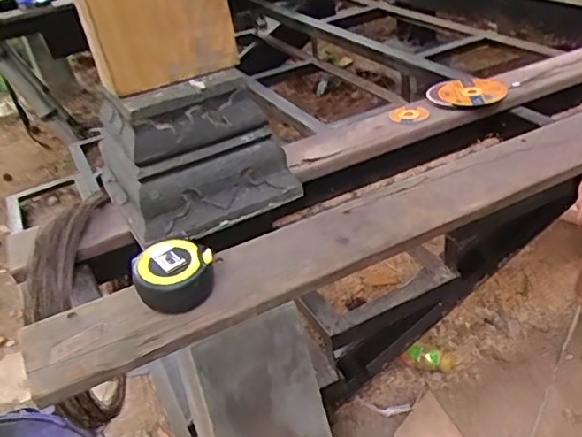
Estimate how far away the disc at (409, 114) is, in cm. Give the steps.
Edges: (388, 115), (430, 113)
Actual size ~ 6.3 cm
Apparent size = sqrt((430 - 388)**2 + (115 - 113)**2) = 42 px
Focal length ~ 580 px
Depth = focal length * actual size / apparent size = 580 * 6.3 / 42 = 87.0 cm
